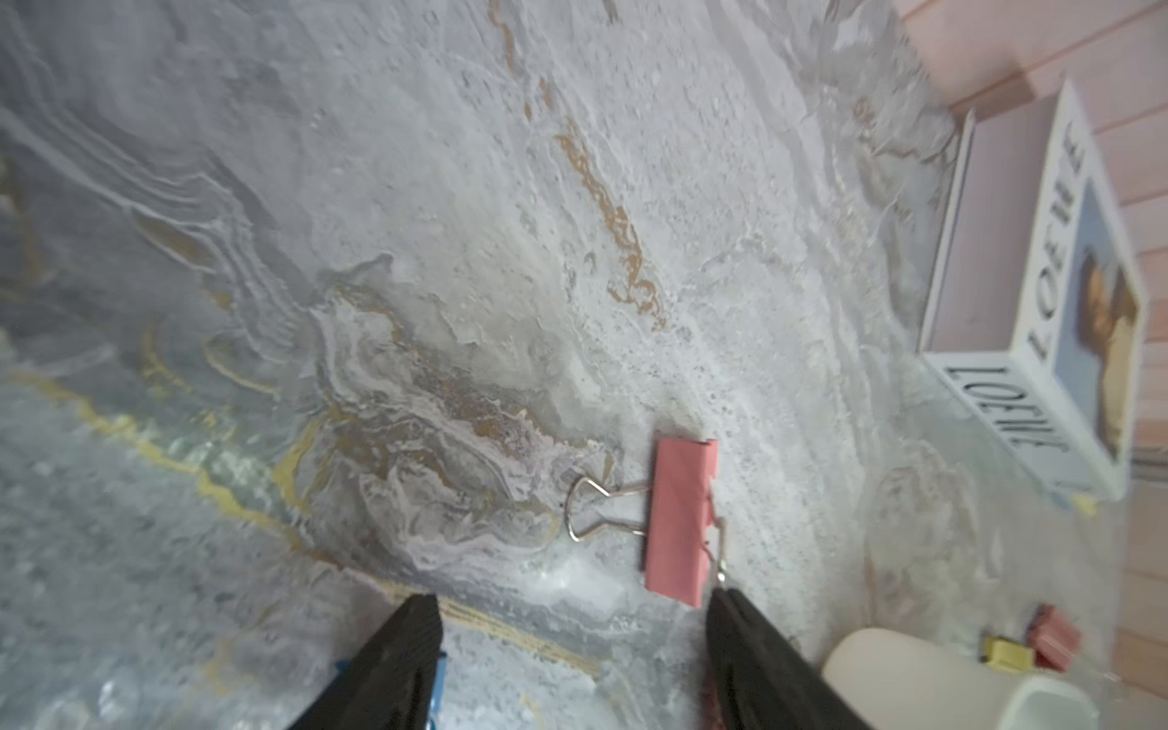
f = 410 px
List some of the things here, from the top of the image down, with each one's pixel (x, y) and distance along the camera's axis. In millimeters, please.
- red binder clip: [679, 556], 140 mm
- yellow toy block: [1000, 654], 282 mm

